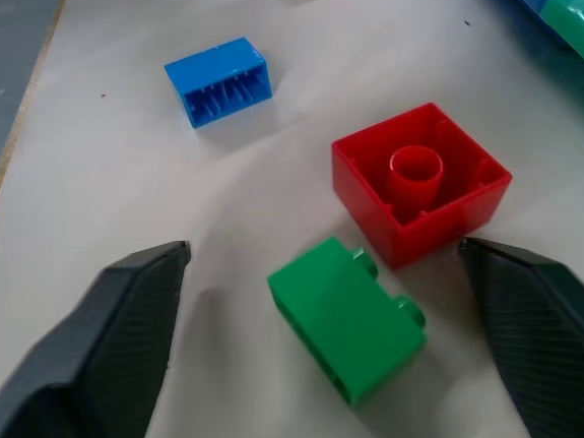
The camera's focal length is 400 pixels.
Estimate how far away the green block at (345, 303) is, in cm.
9.0
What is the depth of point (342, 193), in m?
0.118
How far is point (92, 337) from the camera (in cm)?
5.9
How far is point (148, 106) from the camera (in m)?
0.160
